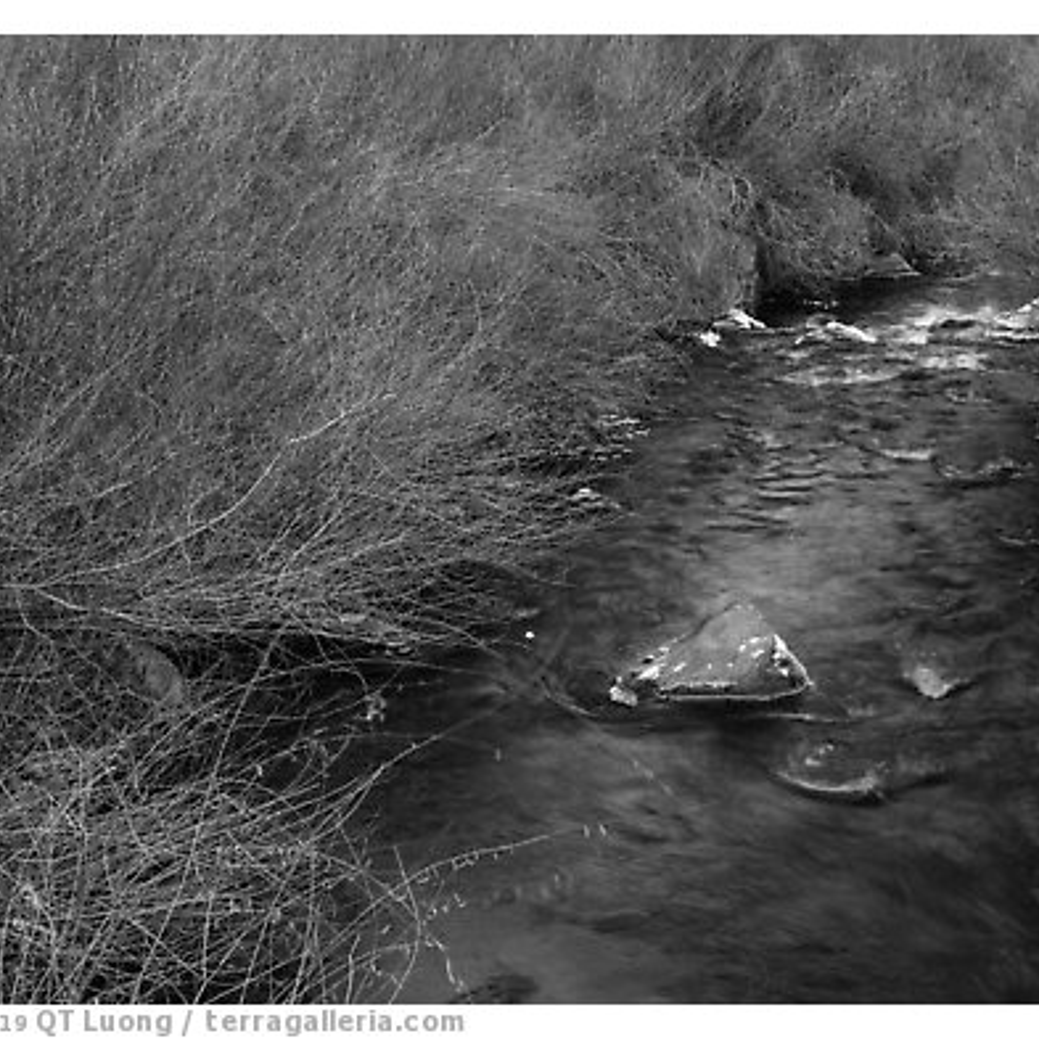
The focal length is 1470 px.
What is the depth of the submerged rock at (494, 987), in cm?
477.7
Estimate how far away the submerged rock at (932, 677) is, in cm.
694.7
